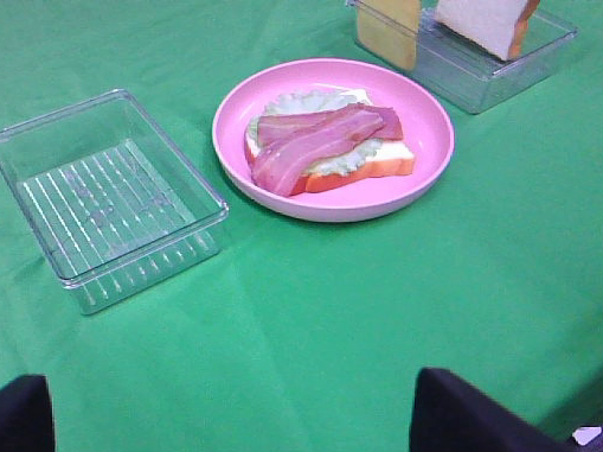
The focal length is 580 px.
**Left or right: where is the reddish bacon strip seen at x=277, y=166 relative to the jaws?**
Right

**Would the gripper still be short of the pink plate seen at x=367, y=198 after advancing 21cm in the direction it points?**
Yes

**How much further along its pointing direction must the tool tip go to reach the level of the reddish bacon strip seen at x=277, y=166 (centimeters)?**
Roughly 38.8cm

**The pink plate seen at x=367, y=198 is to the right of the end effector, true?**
Yes

